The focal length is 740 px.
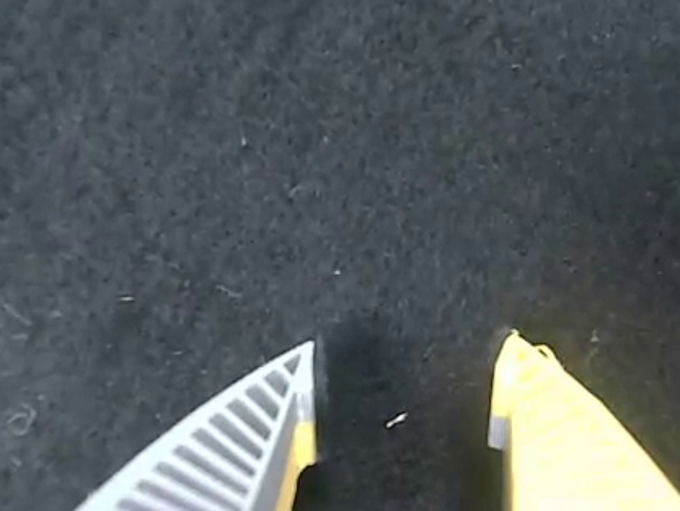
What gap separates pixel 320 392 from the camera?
0.13 meters

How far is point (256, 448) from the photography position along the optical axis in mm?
100

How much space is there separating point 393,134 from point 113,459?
0.245ft

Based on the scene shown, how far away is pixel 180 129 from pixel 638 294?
92 millimetres

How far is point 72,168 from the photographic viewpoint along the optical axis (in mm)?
127

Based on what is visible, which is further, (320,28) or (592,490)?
(320,28)

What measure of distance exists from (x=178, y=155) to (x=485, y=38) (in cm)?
6.1

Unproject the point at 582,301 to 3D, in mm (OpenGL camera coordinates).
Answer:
(47, -9, -141)

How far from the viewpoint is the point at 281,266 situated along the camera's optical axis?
0.434 feet

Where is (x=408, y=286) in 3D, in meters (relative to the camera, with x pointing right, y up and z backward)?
(0.013, -0.006, -0.136)

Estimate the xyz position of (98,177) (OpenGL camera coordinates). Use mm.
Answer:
(-41, 13, -128)

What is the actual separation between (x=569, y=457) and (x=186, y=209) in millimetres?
74

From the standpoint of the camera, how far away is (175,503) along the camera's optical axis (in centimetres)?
8.9

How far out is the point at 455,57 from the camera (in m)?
0.14

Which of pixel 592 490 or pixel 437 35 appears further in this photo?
pixel 437 35

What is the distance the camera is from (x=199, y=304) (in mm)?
130

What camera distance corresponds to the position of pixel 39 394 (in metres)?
0.12

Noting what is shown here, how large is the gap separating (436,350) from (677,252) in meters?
0.05

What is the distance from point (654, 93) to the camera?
14.4cm

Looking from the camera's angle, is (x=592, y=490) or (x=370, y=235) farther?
(x=370, y=235)

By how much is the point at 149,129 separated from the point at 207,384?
0.04m
